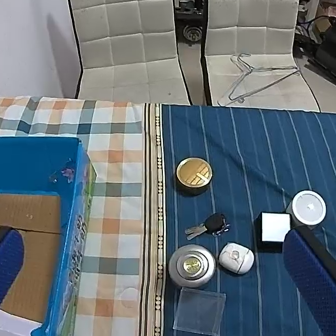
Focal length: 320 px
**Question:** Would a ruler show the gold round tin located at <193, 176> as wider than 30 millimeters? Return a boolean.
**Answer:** true

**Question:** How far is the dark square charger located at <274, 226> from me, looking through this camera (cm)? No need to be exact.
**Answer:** Looks like 48 centimeters.

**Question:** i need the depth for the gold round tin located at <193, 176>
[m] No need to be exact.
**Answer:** Maybe 0.55 meters.

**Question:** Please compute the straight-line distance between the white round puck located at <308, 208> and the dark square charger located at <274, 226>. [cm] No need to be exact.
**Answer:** I'd say 7 centimeters.

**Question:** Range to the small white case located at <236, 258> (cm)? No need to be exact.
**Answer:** I'd estimate 46 centimeters.

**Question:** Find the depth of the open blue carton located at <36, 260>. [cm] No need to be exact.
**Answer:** It's 48 centimeters away.

